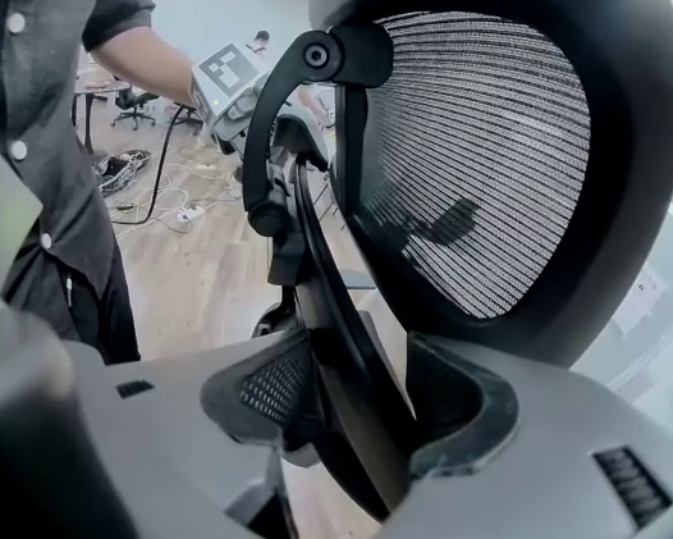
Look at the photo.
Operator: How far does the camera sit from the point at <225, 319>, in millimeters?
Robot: The depth is 909 mm.
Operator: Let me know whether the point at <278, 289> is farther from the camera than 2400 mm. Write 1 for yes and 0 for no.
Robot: 0
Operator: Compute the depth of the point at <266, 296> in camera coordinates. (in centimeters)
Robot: Estimated at 109.6 cm.
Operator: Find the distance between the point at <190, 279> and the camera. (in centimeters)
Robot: Depth: 92.8 cm.
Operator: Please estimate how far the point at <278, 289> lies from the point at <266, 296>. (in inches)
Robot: Best guess: 3.4 in.
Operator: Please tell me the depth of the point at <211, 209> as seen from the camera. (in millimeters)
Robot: Somewhere near 1297 mm.
